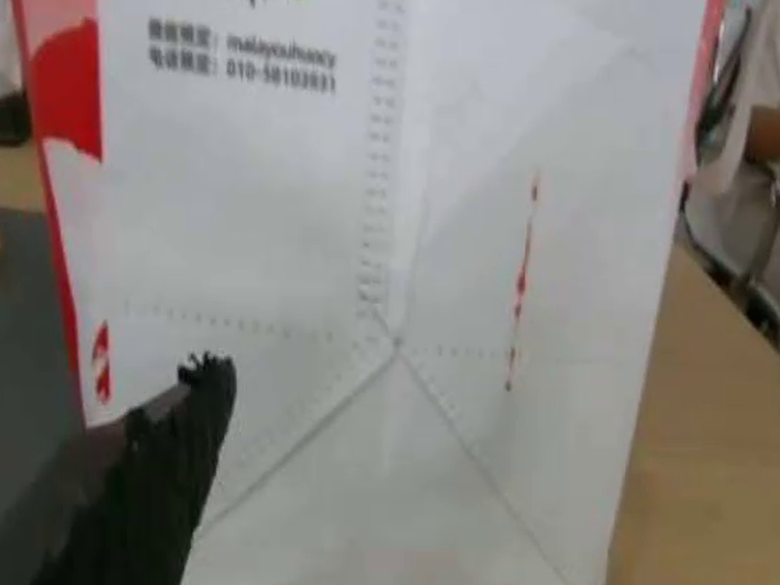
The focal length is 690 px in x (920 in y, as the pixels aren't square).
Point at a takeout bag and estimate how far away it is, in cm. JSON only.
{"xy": [362, 128], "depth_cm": 21.8}
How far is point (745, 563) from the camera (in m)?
0.353
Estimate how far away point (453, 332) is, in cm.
24.0
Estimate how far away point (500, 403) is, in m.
0.254
